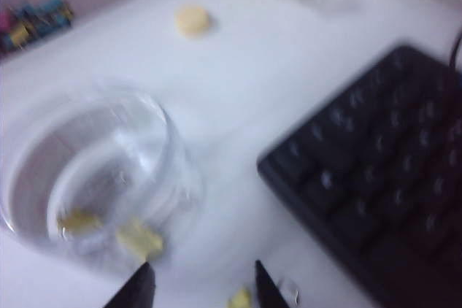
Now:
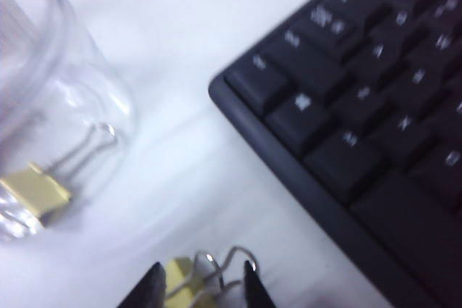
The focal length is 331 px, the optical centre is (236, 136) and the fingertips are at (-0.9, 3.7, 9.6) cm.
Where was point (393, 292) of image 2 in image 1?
out of view
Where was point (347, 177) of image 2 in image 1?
[358, 234]
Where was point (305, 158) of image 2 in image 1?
[328, 220]
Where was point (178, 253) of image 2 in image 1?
[243, 283]
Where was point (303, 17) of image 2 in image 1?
[324, 117]
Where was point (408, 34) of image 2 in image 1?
[399, 135]
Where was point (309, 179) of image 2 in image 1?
[332, 235]
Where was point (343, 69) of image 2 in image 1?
[354, 157]
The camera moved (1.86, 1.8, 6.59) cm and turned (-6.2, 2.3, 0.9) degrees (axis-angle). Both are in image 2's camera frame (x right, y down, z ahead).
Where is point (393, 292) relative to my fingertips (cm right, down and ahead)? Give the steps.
Match in image 1: out of view, so can't triangulate
Depth by eye ≈ 10.9 cm
Right of the camera = (x - centre x) · depth / focal length = (393 - 236) · 10.9 / 331 = 5.2 cm
Down from the camera = (y - centre y) · depth / focal length = (292 - 136) · 10.9 / 331 = 5.1 cm
Offset = (right, down, depth) - fingertips = (5.2, 5.1, 10.9) - (-0.9, 3.7, 9.6) = (6.1, 1.4, 1.3) cm
Would closing now pinch that exact spot? no
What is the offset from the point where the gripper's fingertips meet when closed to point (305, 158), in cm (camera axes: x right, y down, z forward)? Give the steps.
Match in image 1: (328, 220)
Lens distortion: small
With the camera's turn undone = (328, 220) rotated by (6.2, -2.3, -0.9) degrees = (313, 181)
Disparity in y = 181 - 158 = 23 px
Pixels from centre = 181 - 136 = 45 px
Depth = (focal length · move down - pixels from centre · move ahead) / disparity = (331 · 1.8 - 45 · 6.59) / 23 = (595.8 - 296.55) / 23 = 299.25 / 23 = 13.0 cm
Right of the camera = (x - centre x) · depth / focal length = (305 - 236) · 13.0 / 331 = 2.7 cm
Down from the camera = (y - centre y) · depth / focal length = (158 - 136) · 13.0 / 331 = 0.9 cm
Offset = (right, down, depth) - fingertips = (2.7, 0.9, 13.0) - (-0.9, 3.7, 9.6) = (3.6, -2.8, 3.4) cm
Would closing now pinch that exact spot? no
